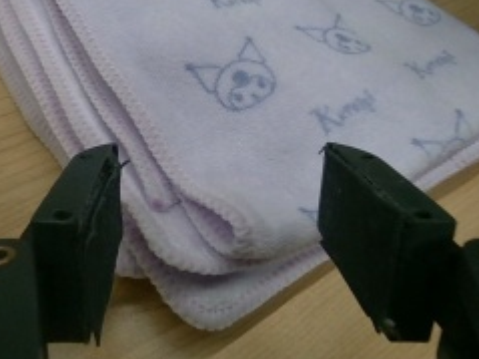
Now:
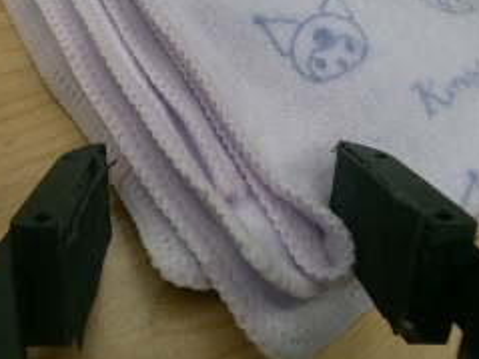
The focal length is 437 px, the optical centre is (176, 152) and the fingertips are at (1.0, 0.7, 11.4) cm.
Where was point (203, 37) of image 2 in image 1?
[145, 81]
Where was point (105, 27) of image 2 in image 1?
[69, 81]
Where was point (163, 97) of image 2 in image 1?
[111, 130]
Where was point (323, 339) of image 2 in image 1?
[241, 309]
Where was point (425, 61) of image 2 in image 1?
[323, 92]
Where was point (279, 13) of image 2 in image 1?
[205, 60]
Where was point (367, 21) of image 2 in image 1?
[277, 63]
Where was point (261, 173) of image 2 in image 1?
[185, 182]
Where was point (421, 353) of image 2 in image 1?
[331, 323]
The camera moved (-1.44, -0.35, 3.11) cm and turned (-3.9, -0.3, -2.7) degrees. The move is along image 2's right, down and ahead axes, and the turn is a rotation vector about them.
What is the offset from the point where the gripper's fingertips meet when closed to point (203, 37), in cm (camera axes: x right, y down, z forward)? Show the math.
Same point in image 1: (145, 81)
Lens distortion: small
With the camera's turn undone = (145, 81) rotated by (3.9, 0.3, 2.7) degrees = (151, 49)
Shift in x = 151 - 203 = -52 px
Pixels from centre = 151 - 176 = -25 px
Depth = (focal length * move right - pixels from centre * move ahead) / shift = (437 * (-1.44) - (-25) * 3.11) / (-52) = (-629.28 - (-77.75)) / (-52) = -551.53 / (-52) = 10.6 cm
Right of the camera = (x - centre x) * depth / focal length = (203 - 176) * 10.6 / 437 = 0.7 cm
Down from the camera = (y - centre y) * depth / focal length = (37 - 152) * 10.6 / 437 = -2.8 cm
Offset = (right, down, depth) - fingertips = (0.7, -2.8, 10.6) - (1.0, 0.7, 11.4) = (-0.3, -3.5, -0.8) cm
Would the fingertips close on that exact spot? no
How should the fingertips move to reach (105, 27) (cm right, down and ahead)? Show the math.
Same point in image 1: (69, 81)
Lens distortion: small
With the camera's turn undone = (69, 81) rotated by (3.9, 0.3, 2.7) degrees = (74, 45)
Shift in x = 74 - 105 = -31 px
Pixels from centre = 74 - 176 = -102 px
Depth = (focal length * move right - pixels from centre * move ahead) / shift = (437 * (-1.44) - (-102) * 3.11) / (-31) = (-629.28 - (-317.22)) / (-31) = -312.06 / (-31) = 10.1 cm
Right of the camera = (x - centre x) * depth / focal length = (105 - 176) * 10.1 / 437 = -1.6 cm
Down from the camera = (y - centre y) * depth / focal length = (27 - 152) * 10.1 / 437 = -2.9 cm
Offset = (right, down, depth) - fingertips = (-1.6, -2.9, 10.1) - (1.0, 0.7, 11.4) = (-2.6, -3.6, -1.3) cm
Would the fingertips close on that exact spot? no
